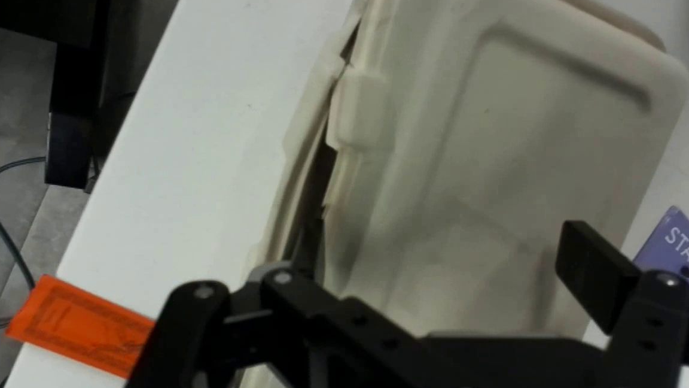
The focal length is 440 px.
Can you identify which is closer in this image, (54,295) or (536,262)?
(536,262)

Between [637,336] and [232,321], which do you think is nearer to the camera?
[637,336]

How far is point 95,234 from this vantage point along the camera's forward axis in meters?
0.201

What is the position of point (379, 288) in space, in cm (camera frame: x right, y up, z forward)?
(1.3, -3.4, 15.8)

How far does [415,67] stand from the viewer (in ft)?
0.464

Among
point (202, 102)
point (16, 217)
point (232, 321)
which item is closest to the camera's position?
point (232, 321)

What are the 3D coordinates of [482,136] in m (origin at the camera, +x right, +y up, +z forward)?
(0.048, 0.020, 0.149)

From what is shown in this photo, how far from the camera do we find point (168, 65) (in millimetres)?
193

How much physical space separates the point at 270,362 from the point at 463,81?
10.4 centimetres

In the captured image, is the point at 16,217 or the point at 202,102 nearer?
the point at 202,102

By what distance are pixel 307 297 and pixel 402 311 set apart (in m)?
0.066

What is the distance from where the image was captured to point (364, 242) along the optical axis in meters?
0.154

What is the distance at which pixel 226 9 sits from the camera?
0.193 m

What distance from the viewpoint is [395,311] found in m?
0.161

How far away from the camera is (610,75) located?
0.147 m

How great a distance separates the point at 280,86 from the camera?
0.205 meters

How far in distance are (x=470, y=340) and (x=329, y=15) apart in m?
0.161

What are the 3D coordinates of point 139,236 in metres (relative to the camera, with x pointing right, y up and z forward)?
(-0.094, -0.020, 0.205)

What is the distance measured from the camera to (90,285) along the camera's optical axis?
0.205 metres

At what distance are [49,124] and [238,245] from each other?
0.874 metres

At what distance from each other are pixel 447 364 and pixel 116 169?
0.174 meters

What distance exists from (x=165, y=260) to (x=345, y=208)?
4.18 inches

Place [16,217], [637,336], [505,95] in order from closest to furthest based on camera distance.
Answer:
[637,336] < [505,95] < [16,217]
